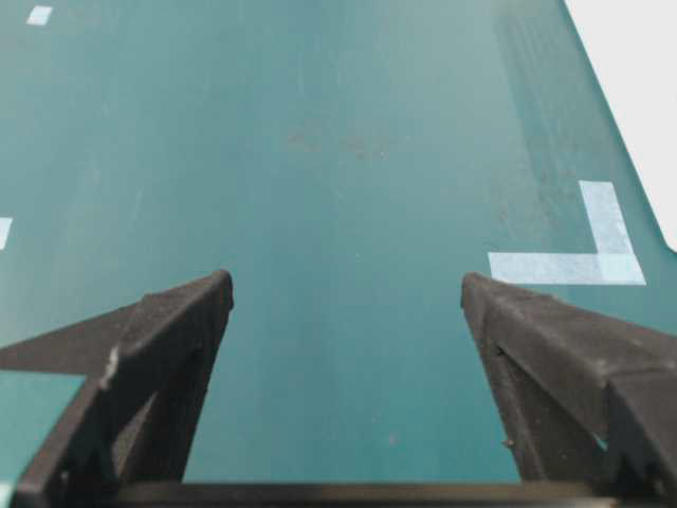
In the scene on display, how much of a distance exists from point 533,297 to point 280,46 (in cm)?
31.5

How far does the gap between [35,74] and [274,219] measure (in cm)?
16.2

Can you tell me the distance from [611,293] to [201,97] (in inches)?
9.11

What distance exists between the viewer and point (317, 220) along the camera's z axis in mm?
328

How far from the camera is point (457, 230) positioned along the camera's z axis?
332 mm

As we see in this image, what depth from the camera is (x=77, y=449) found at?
8.1 centimetres

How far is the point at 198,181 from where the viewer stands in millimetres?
335

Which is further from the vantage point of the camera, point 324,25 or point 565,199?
point 324,25

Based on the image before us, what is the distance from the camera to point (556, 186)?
0.356m

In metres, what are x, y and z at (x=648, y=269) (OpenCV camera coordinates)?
(0.151, 0.003, 0.329)

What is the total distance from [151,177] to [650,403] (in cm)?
28.8

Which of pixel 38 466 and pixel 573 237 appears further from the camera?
pixel 573 237

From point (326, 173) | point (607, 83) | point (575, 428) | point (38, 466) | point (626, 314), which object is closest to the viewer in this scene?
point (38, 466)

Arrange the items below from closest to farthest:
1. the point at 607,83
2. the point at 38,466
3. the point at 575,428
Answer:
the point at 38,466, the point at 575,428, the point at 607,83

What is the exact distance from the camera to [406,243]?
324mm

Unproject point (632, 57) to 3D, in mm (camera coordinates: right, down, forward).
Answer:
(183, -127, 421)

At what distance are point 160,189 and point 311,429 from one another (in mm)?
140

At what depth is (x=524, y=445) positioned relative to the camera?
0.122 meters

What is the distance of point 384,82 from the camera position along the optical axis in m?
0.393

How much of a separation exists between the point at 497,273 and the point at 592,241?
0.056m

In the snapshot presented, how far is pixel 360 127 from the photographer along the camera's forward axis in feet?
1.210

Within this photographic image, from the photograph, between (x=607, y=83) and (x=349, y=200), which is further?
(x=607, y=83)

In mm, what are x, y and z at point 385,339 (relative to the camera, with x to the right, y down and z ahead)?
(22, 32, 292)
